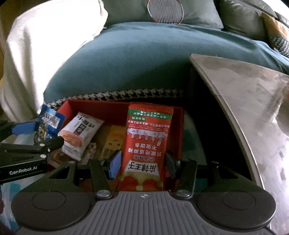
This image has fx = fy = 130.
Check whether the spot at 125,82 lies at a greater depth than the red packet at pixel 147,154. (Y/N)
Y.
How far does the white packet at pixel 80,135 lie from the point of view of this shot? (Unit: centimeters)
24.1
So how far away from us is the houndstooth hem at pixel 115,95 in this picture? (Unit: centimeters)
28.8
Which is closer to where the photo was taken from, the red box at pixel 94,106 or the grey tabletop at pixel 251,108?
grey tabletop
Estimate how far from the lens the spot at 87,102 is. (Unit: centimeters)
28.4
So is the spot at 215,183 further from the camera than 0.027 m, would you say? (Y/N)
Y.
